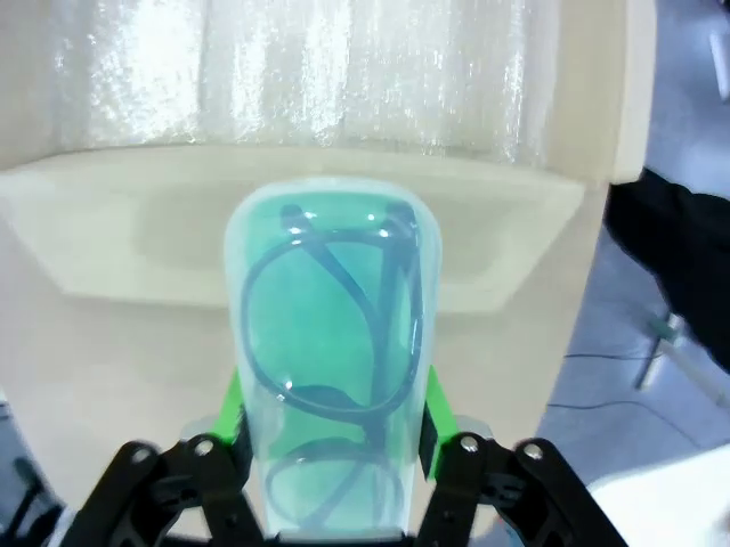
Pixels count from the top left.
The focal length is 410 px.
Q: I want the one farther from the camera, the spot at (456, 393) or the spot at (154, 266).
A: the spot at (456, 393)
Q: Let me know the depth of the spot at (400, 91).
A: 23.8 centimetres
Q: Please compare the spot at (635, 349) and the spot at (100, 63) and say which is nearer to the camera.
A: the spot at (100, 63)
